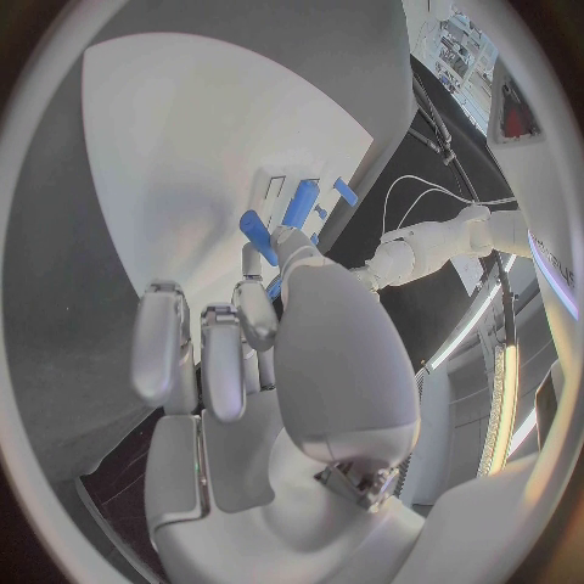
Checking: how far is point column 229, row 146 from my camera right now?
Answer: Around 8.3 cm.
Could you figure out which of point column 297, row 124 and the board at column 183, row 159 is farther away?
Answer: Point column 297, row 124.
Estimate the distance that separates the board at column 183, row 159 and point column 240, row 172.
Answer: Around 4.5 cm.
How much distance separates the camera from point column 214, row 239?
Answer: Around 13.1 cm.
Determine whether point column 240, row 172 or point column 380, row 158 is closer to the camera.
Answer: Point column 240, row 172.
